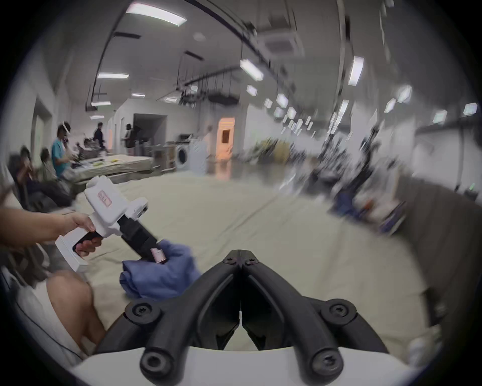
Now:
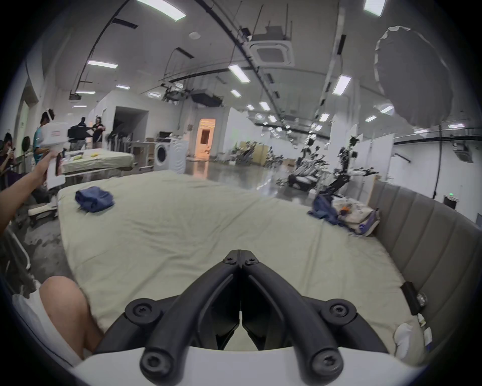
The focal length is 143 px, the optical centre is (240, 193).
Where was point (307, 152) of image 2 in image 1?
[329, 146]
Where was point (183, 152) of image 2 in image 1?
[203, 153]
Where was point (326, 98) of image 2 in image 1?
[343, 87]
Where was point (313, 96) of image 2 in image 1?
[330, 85]
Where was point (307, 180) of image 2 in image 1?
[330, 176]
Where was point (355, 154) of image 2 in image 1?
[376, 146]
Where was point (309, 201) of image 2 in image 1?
[330, 199]
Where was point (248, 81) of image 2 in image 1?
[261, 77]
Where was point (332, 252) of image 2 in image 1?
[352, 252]
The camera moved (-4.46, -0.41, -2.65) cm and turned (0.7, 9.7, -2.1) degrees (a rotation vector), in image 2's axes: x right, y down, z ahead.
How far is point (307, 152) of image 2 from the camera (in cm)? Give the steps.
Same point in image 1: (329, 146)
Lens distortion: too large to triangulate
Estimated depth ≈ 372.1 cm
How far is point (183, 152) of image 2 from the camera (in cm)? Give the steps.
Same point in image 1: (203, 153)
Lens distortion: too large to triangulate
Estimated depth ≈ 310.3 cm
